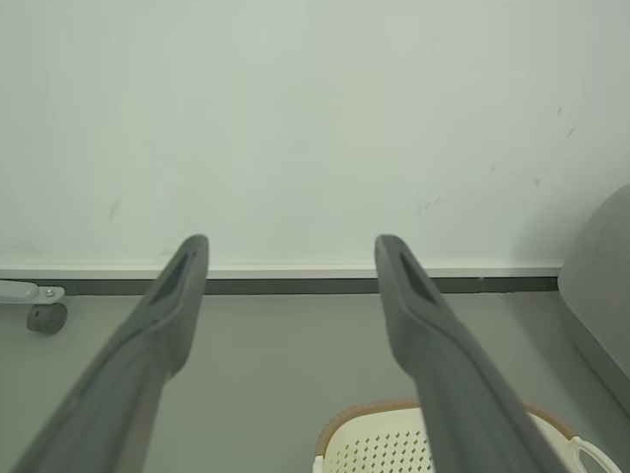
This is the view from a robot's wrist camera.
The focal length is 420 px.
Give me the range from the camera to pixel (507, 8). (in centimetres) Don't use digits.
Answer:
Sixty-two centimetres
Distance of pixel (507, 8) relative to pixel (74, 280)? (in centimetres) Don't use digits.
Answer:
Eighty-eight centimetres
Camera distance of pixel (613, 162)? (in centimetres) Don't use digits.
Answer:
Seventy-eight centimetres
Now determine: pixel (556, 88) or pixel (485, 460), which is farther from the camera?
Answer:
Pixel (556, 88)
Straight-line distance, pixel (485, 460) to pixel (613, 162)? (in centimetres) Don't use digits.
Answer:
Ninety centimetres
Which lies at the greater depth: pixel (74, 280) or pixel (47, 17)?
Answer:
Pixel (74, 280)
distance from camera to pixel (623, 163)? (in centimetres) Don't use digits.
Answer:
Seventy-eight centimetres
